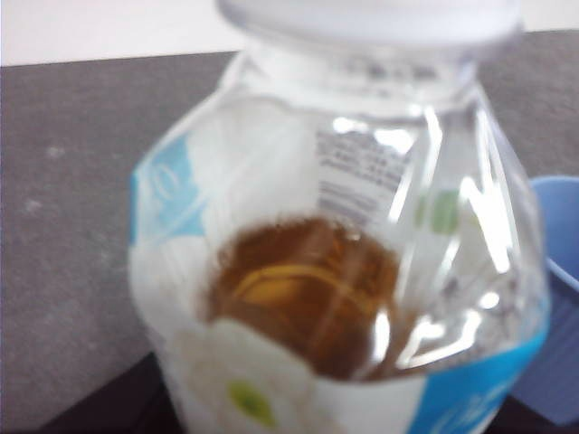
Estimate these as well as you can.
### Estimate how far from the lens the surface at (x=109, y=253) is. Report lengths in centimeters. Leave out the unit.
27.7

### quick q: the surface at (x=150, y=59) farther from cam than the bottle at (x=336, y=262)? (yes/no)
yes

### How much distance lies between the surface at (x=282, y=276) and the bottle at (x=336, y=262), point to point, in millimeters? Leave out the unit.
42

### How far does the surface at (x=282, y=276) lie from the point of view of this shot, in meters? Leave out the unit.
0.265

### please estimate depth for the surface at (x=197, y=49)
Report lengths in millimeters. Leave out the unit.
545

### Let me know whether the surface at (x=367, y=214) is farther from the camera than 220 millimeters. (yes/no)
yes

